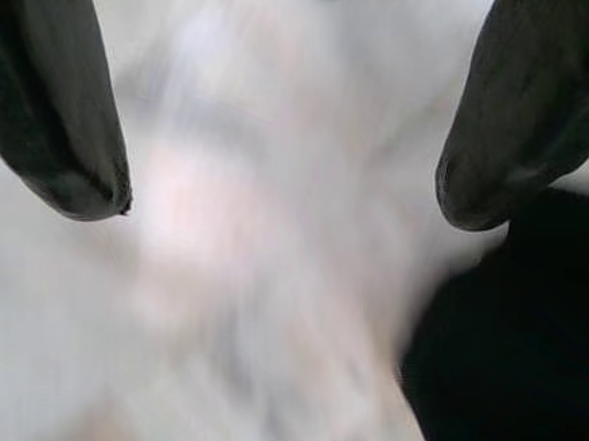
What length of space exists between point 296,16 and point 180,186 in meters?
0.24

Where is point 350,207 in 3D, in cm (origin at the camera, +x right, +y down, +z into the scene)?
(7.2, -1.6, 70.6)

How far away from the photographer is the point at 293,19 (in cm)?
62.8

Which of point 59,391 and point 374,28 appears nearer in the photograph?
point 374,28

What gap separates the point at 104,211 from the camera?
0.321 feet

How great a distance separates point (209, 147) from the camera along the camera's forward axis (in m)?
0.68

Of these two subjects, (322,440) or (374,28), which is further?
(322,440)

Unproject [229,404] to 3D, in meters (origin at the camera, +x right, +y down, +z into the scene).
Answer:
(-0.094, 0.263, 0.749)

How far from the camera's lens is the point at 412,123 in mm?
662

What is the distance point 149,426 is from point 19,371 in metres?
0.21

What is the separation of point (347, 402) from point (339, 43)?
479 millimetres

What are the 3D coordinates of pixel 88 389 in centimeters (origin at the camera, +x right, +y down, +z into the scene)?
(-30.0, 24.5, 75.3)

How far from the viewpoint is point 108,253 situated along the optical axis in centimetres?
69.9

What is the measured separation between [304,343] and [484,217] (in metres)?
0.65

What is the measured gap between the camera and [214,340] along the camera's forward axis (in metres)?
0.72

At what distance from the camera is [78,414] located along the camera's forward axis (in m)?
0.76

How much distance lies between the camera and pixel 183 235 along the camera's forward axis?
0.69 meters

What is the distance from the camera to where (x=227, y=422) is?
75.7 centimetres

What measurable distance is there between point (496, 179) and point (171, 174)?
0.62 meters

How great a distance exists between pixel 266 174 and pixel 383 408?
0.37 m
